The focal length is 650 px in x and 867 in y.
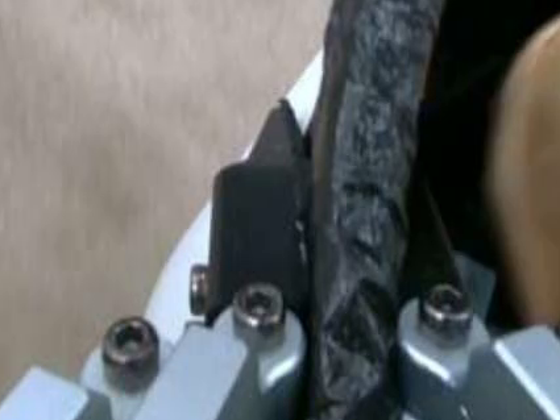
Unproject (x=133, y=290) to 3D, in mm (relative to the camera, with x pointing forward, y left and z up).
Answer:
(657, 150, -60)

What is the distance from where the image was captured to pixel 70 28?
80.8cm

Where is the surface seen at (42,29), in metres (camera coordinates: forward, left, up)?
(0.779, 0.296, 0.170)

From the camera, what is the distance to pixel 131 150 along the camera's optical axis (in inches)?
29.58

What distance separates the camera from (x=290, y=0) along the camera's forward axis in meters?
1.114

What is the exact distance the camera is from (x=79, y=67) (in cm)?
78.0

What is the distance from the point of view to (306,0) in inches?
44.95

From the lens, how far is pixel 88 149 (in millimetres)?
723

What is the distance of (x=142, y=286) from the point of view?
2.186ft

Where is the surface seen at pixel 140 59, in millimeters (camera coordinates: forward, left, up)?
(840, 186, 151)

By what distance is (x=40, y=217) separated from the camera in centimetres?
64.5

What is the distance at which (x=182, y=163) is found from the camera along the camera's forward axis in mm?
784
